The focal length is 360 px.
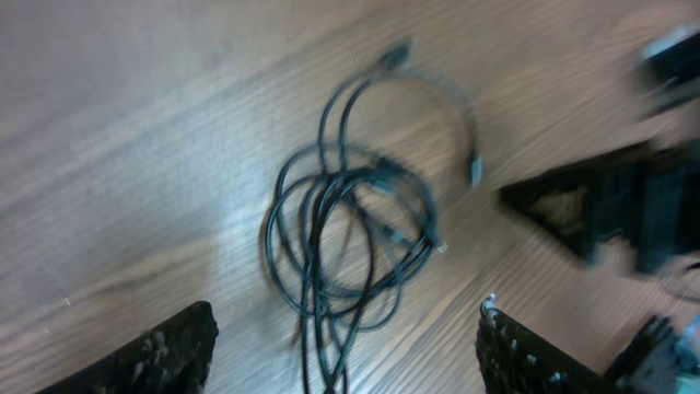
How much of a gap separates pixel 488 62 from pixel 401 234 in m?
0.221

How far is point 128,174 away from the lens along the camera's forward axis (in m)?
0.250

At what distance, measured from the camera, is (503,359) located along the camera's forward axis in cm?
8.1

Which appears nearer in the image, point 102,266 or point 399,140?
point 102,266

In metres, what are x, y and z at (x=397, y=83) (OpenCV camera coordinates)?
(0.045, -0.110, 0.344)

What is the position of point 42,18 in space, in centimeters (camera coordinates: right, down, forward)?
(-20.9, -12.1, 23.8)

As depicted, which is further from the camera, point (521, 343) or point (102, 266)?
point (102, 266)

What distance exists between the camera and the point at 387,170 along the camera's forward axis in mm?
331

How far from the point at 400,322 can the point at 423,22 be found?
29.7cm

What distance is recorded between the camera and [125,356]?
0.210ft

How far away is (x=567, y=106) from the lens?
438 mm

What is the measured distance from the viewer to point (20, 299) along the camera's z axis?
0.221m

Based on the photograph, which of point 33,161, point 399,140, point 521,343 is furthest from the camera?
point 399,140

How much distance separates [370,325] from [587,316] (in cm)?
28.8

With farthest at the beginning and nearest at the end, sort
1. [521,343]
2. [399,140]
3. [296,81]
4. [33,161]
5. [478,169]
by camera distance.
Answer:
[478,169]
[399,140]
[296,81]
[33,161]
[521,343]

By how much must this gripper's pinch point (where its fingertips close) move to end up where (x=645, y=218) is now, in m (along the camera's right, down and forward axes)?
(0.158, -0.023, 0.092)

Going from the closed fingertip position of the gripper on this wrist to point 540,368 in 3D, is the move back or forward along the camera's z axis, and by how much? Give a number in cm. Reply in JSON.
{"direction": "back", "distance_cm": 2.9}

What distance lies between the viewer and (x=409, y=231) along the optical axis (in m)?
0.335

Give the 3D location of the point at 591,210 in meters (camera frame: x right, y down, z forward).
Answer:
(0.137, 0.007, 0.202)

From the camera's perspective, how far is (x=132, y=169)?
251mm

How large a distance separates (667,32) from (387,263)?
594 millimetres

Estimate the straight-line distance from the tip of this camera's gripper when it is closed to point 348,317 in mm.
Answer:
220

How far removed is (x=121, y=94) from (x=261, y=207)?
0.128 m

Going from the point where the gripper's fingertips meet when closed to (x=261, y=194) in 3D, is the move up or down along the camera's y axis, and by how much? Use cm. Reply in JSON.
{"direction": "up", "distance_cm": 3.6}

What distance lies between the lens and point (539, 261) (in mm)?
397

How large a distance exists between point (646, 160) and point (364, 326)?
0.232 meters

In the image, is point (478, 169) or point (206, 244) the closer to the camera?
point (206, 244)
